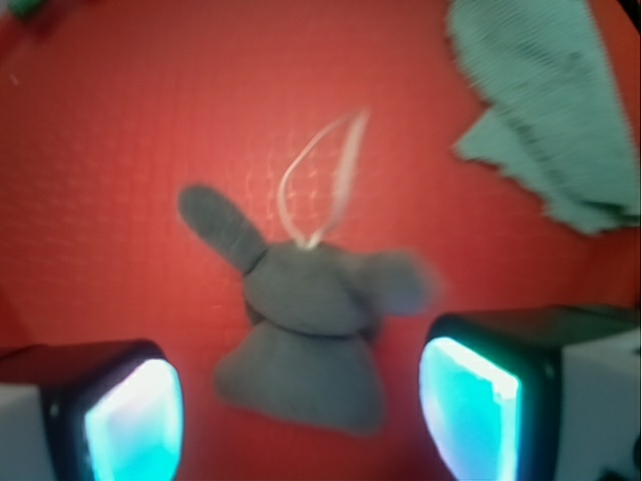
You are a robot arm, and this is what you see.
* **estimated 3D distance, the spot at (62, 270) to the spot at (245, 308) (centimetres):** 8.0
* **the spot at (376, 244) depth estimate (centimetres):** 12.4
* **estimated depth of the spot at (356, 70) (centimetres):** 13.3
* **the spot at (397, 361) distance from viewpoint (centimetres):** 11.8
